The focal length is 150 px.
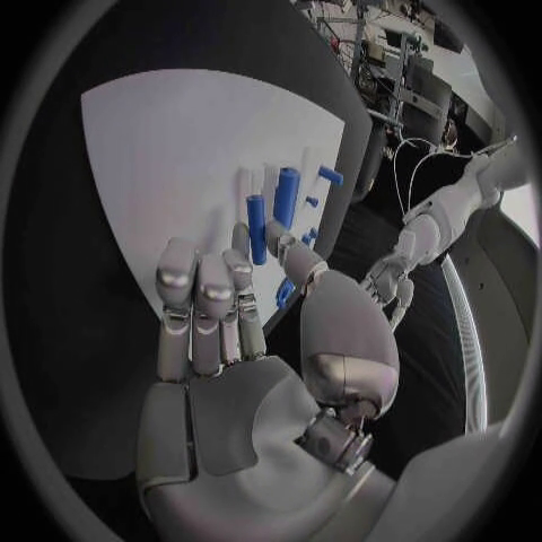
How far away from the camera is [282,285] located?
0.367 m

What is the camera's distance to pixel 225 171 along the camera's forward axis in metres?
0.130

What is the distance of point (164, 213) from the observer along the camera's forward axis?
0.340ft

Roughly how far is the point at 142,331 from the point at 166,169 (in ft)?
0.449

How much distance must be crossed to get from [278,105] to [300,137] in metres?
0.062

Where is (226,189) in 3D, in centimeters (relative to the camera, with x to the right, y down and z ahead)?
(-4.2, -6.5, 14.1)

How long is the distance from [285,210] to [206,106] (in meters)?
0.127

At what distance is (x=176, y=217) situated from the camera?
4.48 inches

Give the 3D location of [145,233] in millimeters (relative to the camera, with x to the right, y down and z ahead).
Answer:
(-98, -23, 96)

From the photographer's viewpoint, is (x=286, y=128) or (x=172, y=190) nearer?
(x=172, y=190)

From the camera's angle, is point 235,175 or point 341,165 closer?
point 235,175

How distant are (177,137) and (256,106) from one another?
8.2 centimetres

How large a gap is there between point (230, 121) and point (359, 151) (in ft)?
1.867

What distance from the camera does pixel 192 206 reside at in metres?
0.121

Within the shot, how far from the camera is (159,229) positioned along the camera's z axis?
0.106 m

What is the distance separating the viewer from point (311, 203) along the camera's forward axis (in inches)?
10.17

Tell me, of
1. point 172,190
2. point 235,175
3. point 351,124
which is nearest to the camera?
point 172,190

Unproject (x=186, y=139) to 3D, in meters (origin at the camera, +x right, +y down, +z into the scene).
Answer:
(-0.062, -0.079, 0.090)

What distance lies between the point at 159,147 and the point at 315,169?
0.250m

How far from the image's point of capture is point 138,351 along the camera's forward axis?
131mm

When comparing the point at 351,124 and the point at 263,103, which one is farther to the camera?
the point at 351,124

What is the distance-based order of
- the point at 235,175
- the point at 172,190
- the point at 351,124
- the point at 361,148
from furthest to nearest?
the point at 361,148
the point at 351,124
the point at 235,175
the point at 172,190

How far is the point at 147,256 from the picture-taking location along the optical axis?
4.15 inches
